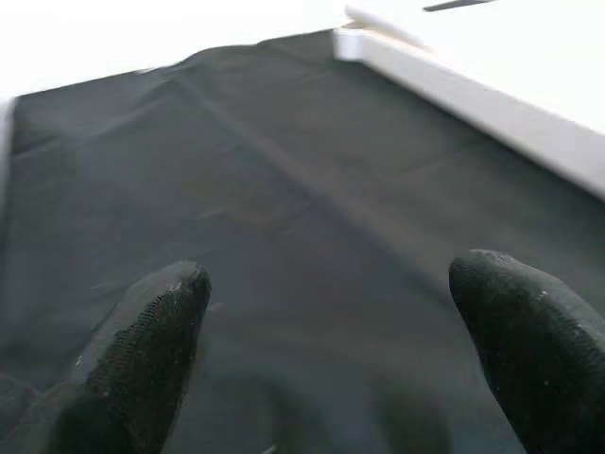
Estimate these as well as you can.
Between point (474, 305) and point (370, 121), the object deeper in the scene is point (370, 121).
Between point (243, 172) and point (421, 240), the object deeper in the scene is point (243, 172).
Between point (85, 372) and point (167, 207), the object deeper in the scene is point (167, 207).
